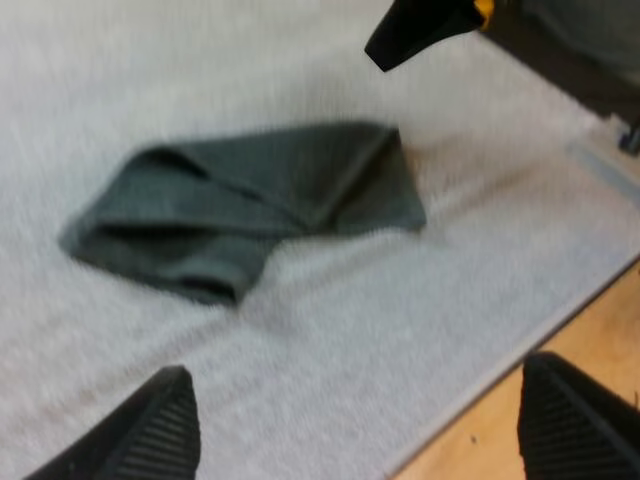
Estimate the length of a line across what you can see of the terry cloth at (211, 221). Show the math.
True size ≈ 29.2 cm
Opposite edges: (61, 242), (416, 194)
Size in the image = √((416 - 61)² + (242 - 194)²) = 358 px
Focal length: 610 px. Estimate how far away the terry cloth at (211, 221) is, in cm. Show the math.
Depth = focal length × true size / size in the image = 610 × 29.2 / 358 = 49.8 cm
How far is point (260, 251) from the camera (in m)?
0.465
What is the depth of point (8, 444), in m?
0.341
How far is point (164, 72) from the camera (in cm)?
58.2
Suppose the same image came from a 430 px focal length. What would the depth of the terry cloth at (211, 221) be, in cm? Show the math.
Depth = focal length × true size / size in the image = 430 × 29.2 / 358 = 35.1 cm
